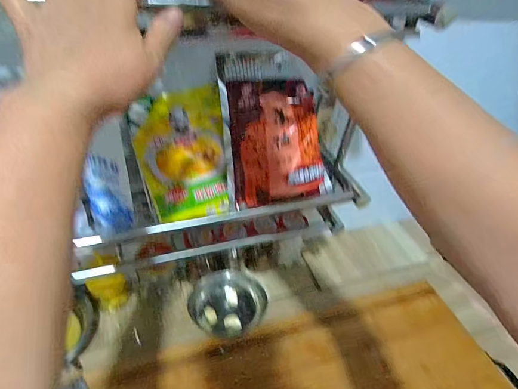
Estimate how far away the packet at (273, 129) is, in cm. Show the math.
Edge pixels: (262, 52), (281, 201)
True size ≈ 21.2 cm
Size in pixels = √((281 - 262)² + (201 - 52)²) = 150 px
Focal length ≈ 340 px
Distance = focal length · true size / size in pixels = 340 · 21.2 / 150 = 48.1 cm
